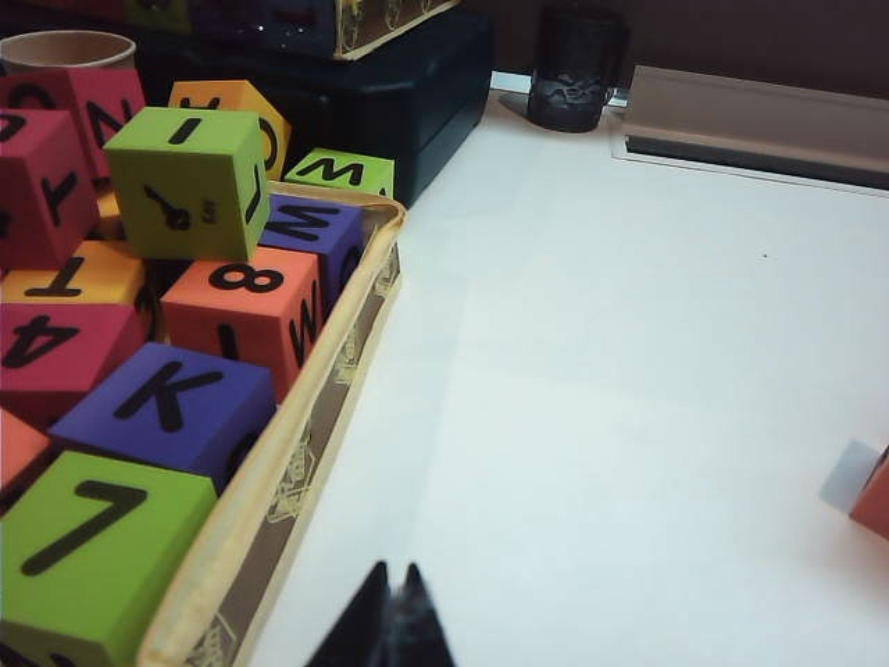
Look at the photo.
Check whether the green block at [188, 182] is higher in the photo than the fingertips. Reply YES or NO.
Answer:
YES.
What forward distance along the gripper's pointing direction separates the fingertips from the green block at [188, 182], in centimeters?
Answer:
19.5 cm in the pointing direction.
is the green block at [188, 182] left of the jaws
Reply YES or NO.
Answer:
YES.
